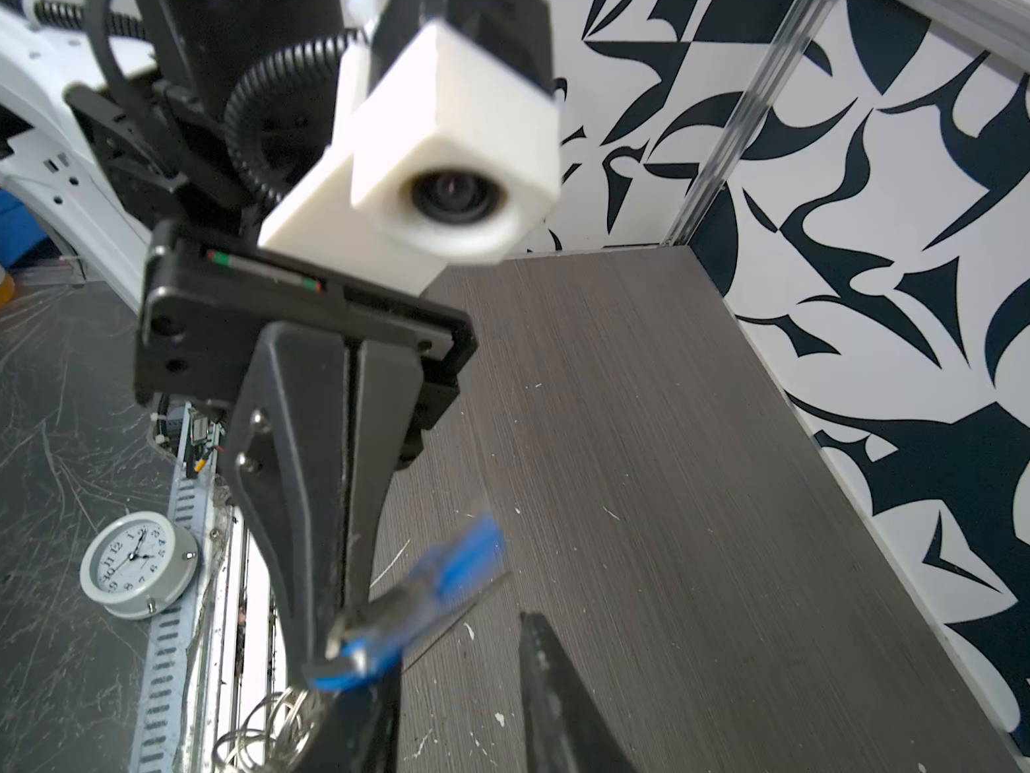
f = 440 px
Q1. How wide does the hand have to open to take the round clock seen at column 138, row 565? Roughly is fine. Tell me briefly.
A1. Roughly 0.09 m.

